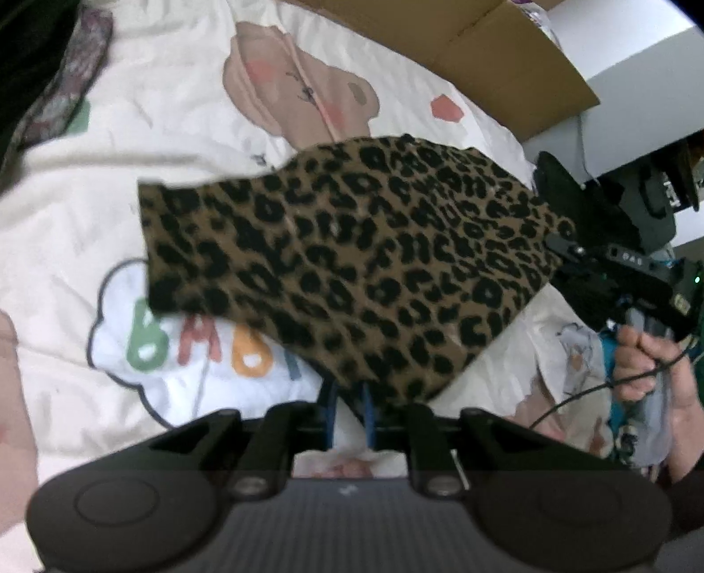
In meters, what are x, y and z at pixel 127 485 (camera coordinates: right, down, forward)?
(-0.046, 0.040, 0.047)

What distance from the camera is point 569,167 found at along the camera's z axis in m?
0.545

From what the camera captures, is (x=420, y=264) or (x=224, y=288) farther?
(x=420, y=264)

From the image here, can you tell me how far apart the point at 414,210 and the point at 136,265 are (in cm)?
22.3

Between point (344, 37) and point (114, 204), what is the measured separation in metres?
0.352

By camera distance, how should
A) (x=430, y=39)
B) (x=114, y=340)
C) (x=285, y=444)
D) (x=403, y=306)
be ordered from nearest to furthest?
1. (x=285, y=444)
2. (x=114, y=340)
3. (x=403, y=306)
4. (x=430, y=39)

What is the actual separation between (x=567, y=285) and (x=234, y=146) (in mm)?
482

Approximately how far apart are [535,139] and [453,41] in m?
0.246

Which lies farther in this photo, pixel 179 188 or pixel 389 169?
pixel 389 169

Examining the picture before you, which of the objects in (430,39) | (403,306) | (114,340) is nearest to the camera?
(114,340)

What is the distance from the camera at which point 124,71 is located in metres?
0.191

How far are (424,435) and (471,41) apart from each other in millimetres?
547

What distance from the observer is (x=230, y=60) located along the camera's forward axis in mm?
247

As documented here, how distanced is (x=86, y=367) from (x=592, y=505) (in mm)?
222

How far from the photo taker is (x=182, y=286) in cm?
17.8

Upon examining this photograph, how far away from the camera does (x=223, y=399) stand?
174 millimetres

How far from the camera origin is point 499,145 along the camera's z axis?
45.2 centimetres

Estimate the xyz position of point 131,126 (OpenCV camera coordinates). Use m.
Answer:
(-0.163, -0.124, 0.186)

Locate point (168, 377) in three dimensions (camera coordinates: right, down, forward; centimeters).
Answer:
(-10.6, 5.0, 16.4)

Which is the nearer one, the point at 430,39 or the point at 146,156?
the point at 146,156

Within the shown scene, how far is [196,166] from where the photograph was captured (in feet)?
0.683

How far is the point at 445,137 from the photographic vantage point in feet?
1.229

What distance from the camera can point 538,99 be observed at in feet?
1.389
